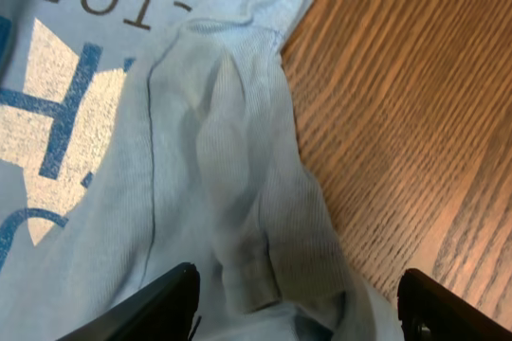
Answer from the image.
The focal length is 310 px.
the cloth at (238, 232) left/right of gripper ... left
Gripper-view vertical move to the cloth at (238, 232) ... up
